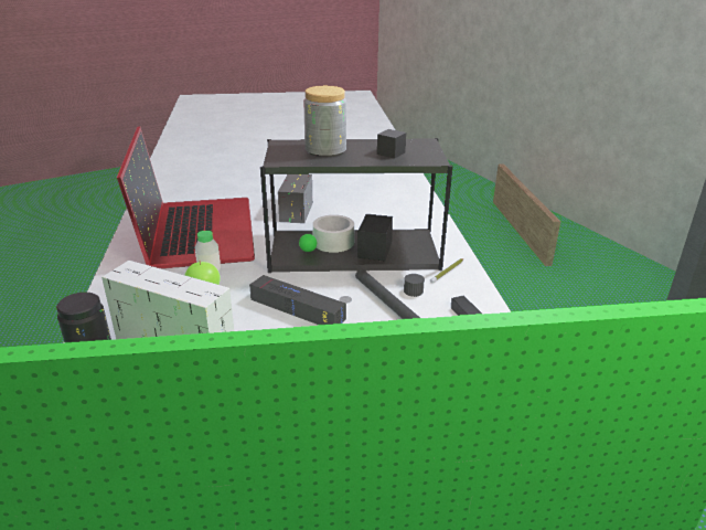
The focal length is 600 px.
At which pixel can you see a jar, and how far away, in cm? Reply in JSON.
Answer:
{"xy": [324, 120], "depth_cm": 117.9}

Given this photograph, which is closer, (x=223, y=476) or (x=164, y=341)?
(x=164, y=341)

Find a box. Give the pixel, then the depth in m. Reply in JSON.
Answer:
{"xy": [295, 198], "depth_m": 1.463}

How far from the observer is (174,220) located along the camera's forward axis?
4.843ft

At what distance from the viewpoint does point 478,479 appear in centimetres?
58.7

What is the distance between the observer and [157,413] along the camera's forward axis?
1.617 ft

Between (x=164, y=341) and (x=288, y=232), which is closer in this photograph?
(x=164, y=341)

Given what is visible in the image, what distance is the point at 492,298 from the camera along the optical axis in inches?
47.42

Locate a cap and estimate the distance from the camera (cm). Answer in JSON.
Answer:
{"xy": [414, 285], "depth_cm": 119.5}

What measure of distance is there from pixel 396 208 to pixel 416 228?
0.125 meters

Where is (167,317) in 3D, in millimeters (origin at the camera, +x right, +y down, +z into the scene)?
(-295, 83, 949)

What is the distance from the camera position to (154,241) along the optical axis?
1379 mm

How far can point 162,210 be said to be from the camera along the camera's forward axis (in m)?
1.528

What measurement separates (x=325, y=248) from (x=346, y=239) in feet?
0.170

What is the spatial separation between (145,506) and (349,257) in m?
0.825

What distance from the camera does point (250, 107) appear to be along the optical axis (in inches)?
95.15

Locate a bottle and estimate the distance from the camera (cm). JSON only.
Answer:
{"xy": [207, 250], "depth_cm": 122.7}

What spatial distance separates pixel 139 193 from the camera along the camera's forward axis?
1.313 m

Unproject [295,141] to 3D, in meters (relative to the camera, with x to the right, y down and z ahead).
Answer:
(-0.126, -0.268, 1.304)

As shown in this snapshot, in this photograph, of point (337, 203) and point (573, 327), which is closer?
point (573, 327)

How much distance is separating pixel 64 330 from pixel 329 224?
619 mm
